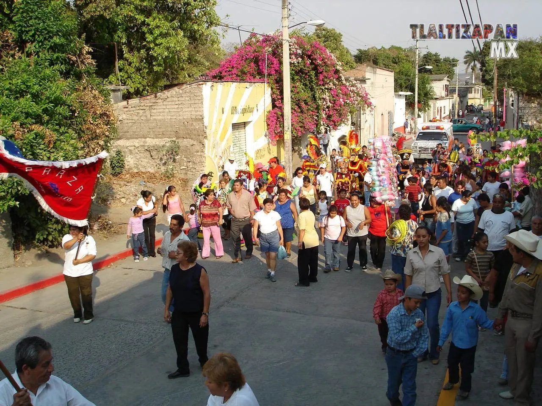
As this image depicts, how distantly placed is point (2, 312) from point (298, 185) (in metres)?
7.68

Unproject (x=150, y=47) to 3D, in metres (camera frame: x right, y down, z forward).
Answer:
(-4.84, -6.27, 22.20)

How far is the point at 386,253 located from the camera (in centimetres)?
1223

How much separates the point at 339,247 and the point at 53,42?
7.15 meters

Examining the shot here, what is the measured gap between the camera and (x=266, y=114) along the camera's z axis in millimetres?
23734

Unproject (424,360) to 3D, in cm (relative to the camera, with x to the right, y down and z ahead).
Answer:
(186, 192, 671)

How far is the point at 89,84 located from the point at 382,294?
888cm

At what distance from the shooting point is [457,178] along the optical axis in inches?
591

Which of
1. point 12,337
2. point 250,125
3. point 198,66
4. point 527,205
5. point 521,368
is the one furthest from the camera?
point 198,66

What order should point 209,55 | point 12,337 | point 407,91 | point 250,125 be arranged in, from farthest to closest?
point 407,91 → point 209,55 → point 250,125 → point 12,337

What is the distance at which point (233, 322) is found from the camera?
816 centimetres

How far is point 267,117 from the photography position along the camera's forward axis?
23.8m

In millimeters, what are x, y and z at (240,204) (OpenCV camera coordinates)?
(-624, 22, 11242)

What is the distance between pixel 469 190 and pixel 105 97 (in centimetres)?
835

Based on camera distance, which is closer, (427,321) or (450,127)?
(427,321)

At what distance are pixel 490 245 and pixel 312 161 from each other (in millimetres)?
9780

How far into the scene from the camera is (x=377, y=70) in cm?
4359

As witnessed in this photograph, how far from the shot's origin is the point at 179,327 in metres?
6.17

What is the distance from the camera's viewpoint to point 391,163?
45.1 ft

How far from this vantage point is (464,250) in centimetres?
1104

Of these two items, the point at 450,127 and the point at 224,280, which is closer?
the point at 224,280

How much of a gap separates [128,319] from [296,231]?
6.46 m

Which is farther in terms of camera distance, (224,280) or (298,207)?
(298,207)
